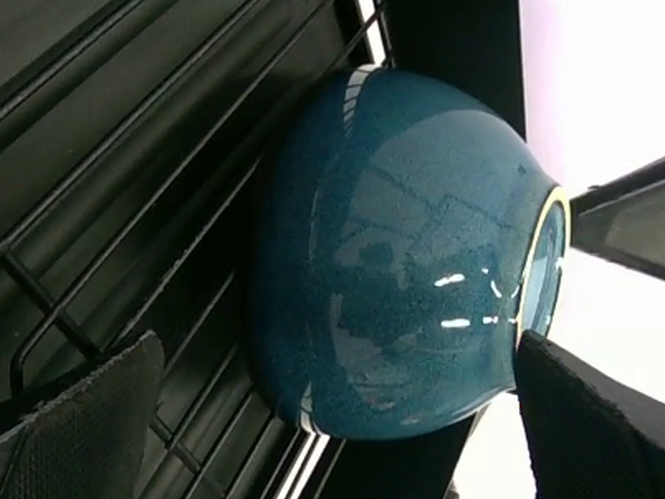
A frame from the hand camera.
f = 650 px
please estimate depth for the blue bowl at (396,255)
17.8 cm.
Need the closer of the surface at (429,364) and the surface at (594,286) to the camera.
The surface at (429,364).
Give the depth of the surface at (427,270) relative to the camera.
17.7 cm.
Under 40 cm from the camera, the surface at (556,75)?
No.
